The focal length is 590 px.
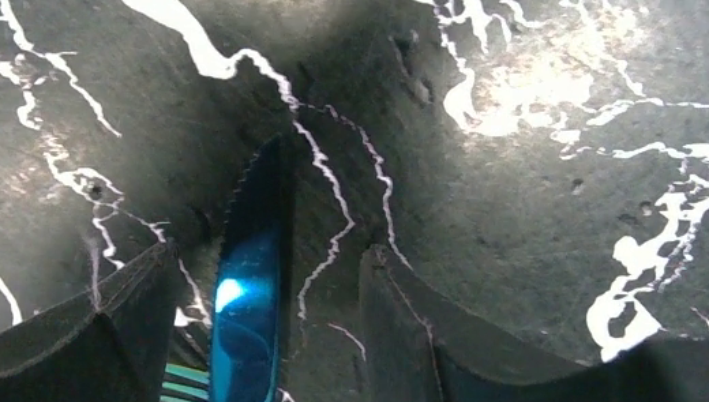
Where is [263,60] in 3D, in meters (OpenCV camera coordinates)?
(-0.021, -0.032, 0.133)

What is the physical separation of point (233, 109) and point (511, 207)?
0.233 feet

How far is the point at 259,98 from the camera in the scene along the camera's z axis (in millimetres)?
137

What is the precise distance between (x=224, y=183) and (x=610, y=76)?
0.301ft

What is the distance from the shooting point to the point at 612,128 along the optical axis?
139mm

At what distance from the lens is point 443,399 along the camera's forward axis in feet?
0.236

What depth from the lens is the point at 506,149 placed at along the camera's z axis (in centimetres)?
14.1

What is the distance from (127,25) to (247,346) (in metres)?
0.087

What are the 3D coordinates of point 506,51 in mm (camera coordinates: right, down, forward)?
(33, -33, 132)

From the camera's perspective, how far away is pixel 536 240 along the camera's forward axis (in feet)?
0.495

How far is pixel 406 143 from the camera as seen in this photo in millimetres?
141

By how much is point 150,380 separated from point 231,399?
0.053 meters

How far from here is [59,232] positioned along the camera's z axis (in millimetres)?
153

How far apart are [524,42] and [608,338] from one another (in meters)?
0.083

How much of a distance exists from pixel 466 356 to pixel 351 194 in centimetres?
7.3

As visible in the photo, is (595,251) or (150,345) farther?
(595,251)

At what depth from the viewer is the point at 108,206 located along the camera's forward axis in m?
0.149

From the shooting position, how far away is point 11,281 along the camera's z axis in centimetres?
16.0

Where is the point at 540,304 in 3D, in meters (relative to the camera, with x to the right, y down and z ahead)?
(0.047, 0.027, 0.158)

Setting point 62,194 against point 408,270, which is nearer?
point 408,270

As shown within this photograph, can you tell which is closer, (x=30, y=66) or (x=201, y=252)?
(x=30, y=66)
